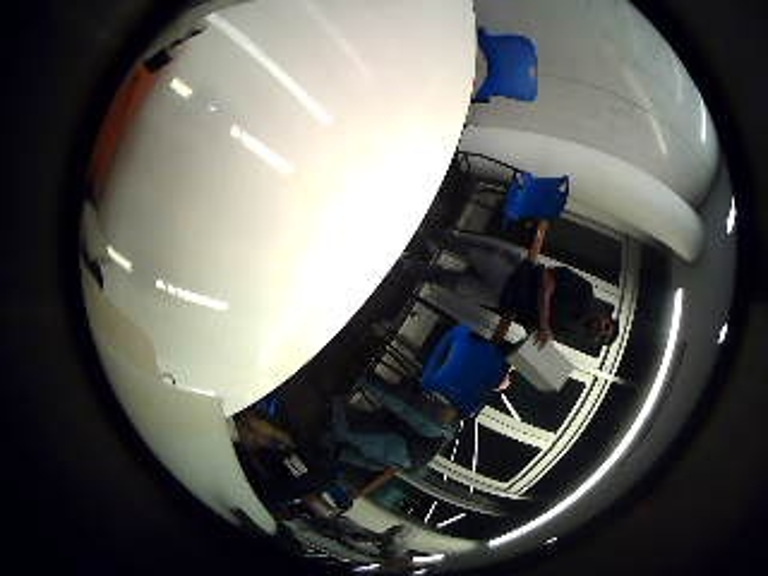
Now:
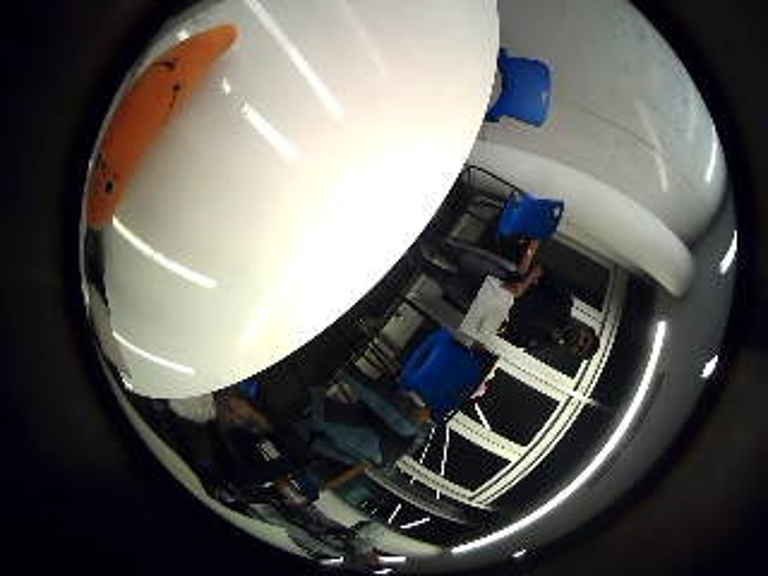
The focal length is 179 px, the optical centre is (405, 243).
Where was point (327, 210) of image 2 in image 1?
[296, 208]
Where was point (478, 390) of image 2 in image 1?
[503, 382]
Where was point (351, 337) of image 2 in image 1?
[367, 342]
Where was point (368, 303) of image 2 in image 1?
[378, 306]
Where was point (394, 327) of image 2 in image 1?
[411, 327]
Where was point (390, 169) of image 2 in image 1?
[369, 150]
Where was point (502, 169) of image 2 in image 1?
[500, 151]
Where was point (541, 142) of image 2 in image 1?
[535, 118]
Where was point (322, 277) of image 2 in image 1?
[306, 290]
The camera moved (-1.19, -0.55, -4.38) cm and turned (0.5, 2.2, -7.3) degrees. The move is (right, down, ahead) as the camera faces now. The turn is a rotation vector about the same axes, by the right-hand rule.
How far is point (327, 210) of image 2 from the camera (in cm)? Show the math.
Same point in image 1: (296, 208)
Lens distortion: too large to triangulate
Depth ~ 17.5 cm
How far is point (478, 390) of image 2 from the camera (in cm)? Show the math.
Same point in image 1: (503, 382)
Lens distortion: too large to triangulate
Depth ~ 105.3 cm
